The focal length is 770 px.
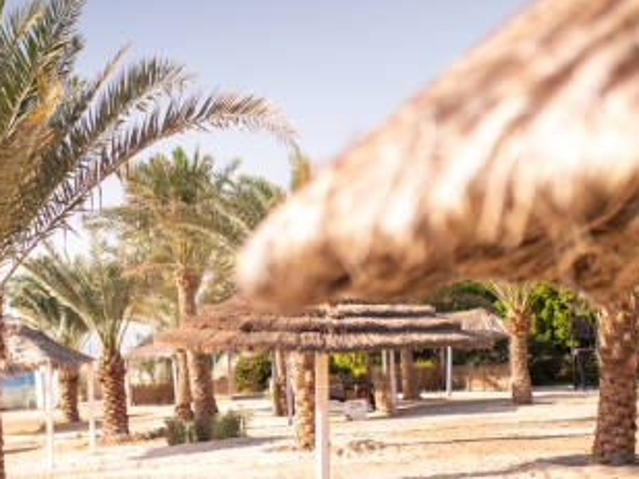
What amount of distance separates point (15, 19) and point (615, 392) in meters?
9.01

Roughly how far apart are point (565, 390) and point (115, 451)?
17.2m

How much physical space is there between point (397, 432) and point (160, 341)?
9344 mm

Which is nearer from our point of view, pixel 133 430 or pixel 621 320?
pixel 621 320

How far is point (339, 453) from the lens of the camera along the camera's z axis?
13764 mm

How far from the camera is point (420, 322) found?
953 cm

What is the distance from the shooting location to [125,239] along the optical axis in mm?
21180

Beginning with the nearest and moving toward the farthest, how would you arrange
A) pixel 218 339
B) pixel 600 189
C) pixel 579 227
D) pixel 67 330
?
pixel 600 189, pixel 579 227, pixel 218 339, pixel 67 330

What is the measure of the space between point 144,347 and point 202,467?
16454mm

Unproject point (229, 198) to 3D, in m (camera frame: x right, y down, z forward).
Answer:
(-1.83, -0.82, 15.54)

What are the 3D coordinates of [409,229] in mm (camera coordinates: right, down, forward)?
(201, -20, 1810)

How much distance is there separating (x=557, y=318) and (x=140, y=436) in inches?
741

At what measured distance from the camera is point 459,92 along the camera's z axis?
1879 millimetres

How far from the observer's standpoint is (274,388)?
23.1 metres

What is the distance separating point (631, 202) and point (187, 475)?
1127 cm

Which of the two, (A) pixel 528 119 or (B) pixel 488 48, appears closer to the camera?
(A) pixel 528 119

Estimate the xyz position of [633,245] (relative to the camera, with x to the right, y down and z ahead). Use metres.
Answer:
(1.16, 0.03, 3.08)

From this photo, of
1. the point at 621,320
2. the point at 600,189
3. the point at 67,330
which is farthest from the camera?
the point at 67,330

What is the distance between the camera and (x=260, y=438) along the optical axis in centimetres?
1680

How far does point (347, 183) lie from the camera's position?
6.47ft

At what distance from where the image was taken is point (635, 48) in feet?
5.44

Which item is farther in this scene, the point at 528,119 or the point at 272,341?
the point at 272,341

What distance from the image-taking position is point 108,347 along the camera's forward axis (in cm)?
1978
